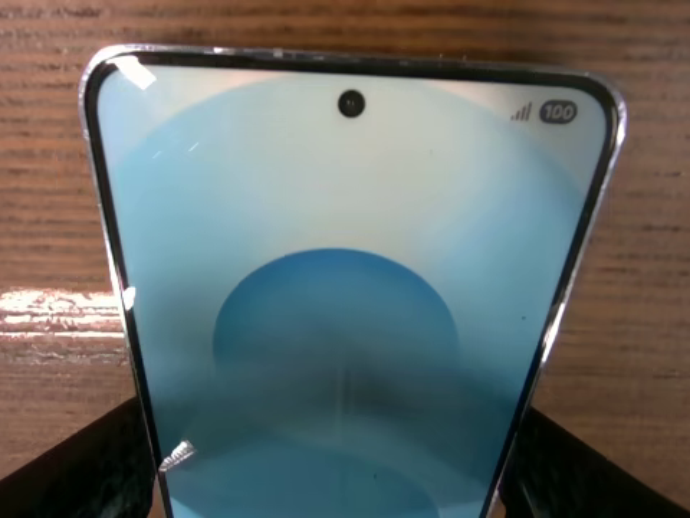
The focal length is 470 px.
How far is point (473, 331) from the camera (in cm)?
7.7
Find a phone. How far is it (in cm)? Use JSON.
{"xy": [351, 196], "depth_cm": 6.7}
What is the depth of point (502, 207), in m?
0.067
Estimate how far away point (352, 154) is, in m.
0.064
